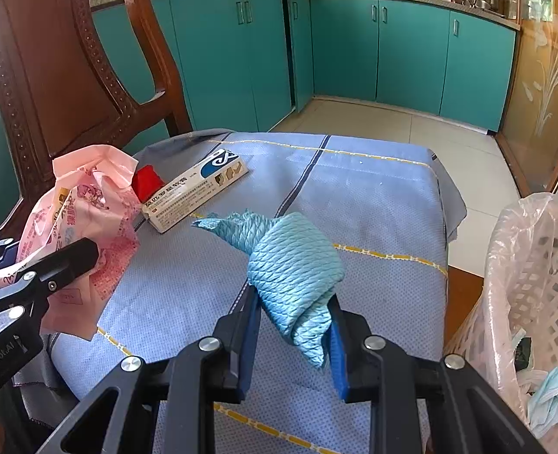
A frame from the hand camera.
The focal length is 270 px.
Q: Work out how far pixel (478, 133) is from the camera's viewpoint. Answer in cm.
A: 127.4cm.
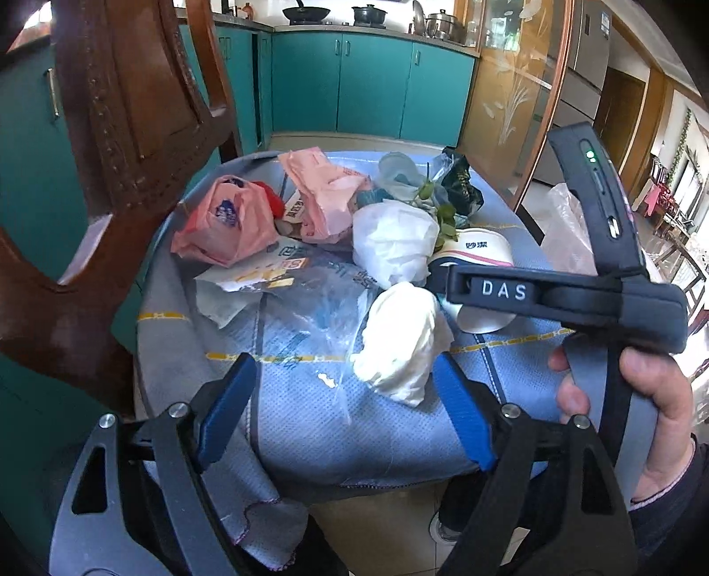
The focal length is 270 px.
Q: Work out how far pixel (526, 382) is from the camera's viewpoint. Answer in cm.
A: 16.5cm.
